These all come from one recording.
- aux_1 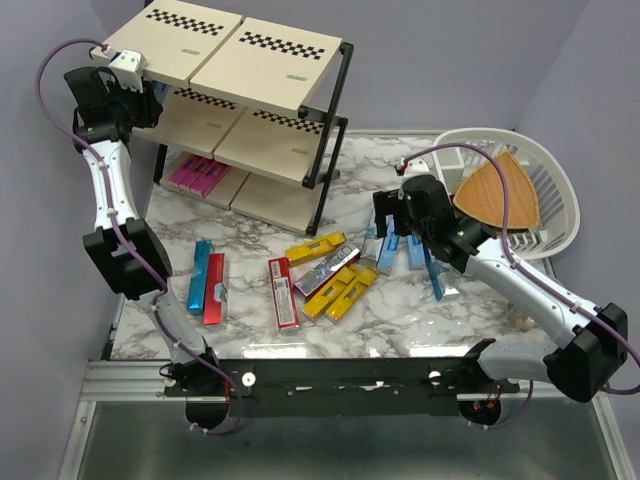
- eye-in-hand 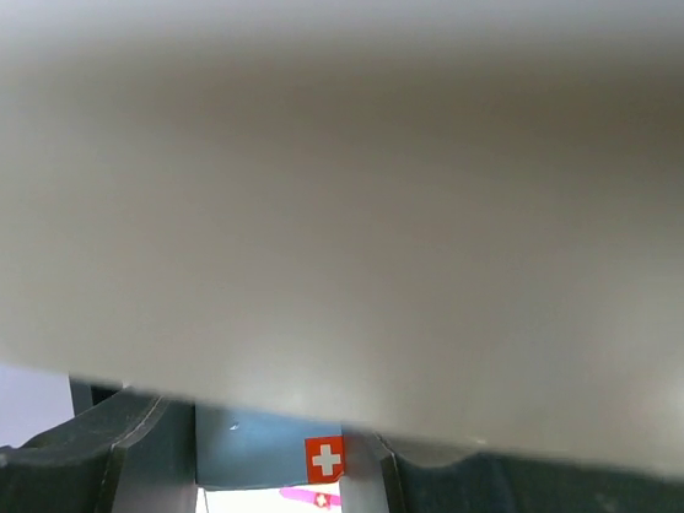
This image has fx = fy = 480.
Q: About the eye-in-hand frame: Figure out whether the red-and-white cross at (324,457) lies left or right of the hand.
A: right
